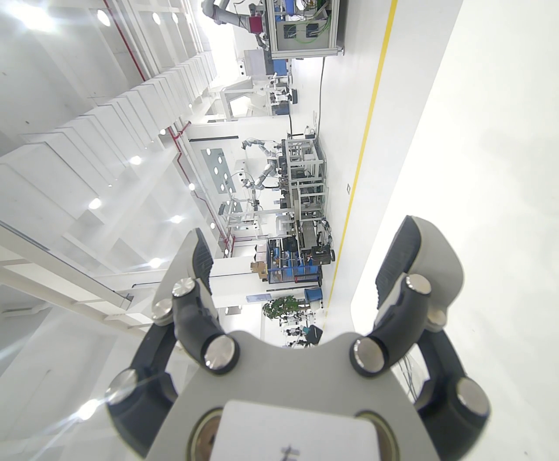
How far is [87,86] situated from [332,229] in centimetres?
535.8

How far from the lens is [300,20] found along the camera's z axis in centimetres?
230.9

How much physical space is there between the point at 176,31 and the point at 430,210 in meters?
7.404

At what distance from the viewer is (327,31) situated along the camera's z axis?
2.425m

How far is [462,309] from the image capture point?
0.263m

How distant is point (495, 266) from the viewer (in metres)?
0.215

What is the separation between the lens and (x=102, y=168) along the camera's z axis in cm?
368.2

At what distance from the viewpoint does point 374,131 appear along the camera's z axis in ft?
6.464

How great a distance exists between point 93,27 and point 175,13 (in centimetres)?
215.9

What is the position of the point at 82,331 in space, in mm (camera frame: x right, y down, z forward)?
(-4191, 2280, 3797)

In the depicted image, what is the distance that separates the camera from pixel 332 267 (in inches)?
172.49

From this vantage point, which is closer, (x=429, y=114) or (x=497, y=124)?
(x=497, y=124)

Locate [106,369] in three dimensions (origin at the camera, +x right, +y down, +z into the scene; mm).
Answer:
(-3995, 3237, 4077)

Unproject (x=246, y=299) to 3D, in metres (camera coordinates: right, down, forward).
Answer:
(-1.515, 2.578, 5.936)

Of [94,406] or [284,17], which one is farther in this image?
[94,406]

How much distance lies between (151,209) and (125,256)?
1.186 m

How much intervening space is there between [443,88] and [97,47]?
19.579 ft

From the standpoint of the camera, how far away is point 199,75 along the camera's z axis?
5168 mm

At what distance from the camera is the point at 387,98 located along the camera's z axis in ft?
5.631

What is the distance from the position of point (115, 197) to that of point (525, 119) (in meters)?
5.477

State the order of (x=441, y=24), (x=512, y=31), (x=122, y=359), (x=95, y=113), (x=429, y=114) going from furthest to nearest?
(x=122, y=359)
(x=95, y=113)
(x=441, y=24)
(x=429, y=114)
(x=512, y=31)

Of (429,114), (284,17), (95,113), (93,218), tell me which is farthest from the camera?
(93,218)

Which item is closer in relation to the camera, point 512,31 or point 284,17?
point 512,31
